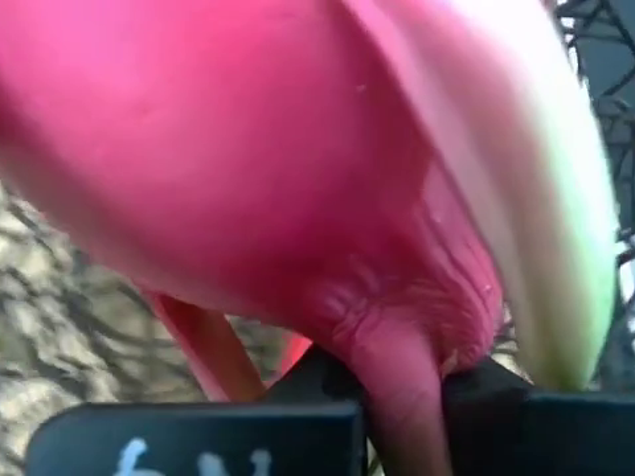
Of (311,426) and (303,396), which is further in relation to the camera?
(303,396)

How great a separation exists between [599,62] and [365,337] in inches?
12.19

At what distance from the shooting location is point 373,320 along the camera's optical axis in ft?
0.239

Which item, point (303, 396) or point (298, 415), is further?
point (303, 396)

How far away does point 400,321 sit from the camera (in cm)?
7.3

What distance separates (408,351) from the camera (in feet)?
0.228

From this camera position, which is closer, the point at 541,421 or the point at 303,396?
the point at 541,421

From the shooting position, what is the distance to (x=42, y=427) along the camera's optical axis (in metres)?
0.036

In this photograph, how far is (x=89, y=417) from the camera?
1.39 inches

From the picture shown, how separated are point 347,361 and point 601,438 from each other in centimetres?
4.0

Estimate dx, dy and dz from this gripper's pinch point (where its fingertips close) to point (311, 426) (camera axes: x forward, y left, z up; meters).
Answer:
(-0.073, 0.013, 0.003)

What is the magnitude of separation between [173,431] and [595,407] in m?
0.035

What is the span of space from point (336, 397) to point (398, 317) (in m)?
0.019

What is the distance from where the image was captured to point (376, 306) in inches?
2.94

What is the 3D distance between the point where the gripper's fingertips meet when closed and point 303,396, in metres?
0.052

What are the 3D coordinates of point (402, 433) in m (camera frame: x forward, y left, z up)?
(0.067, -0.013, -0.031)

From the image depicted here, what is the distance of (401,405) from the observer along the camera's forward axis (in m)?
0.067

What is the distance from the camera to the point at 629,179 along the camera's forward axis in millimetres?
288

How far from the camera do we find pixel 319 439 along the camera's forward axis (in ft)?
0.121

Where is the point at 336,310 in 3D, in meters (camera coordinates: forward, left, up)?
(0.076, -0.003, -0.013)

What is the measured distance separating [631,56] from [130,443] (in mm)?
372

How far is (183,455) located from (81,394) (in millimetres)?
202

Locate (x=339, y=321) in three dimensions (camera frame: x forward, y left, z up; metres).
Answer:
(0.075, -0.004, -0.015)
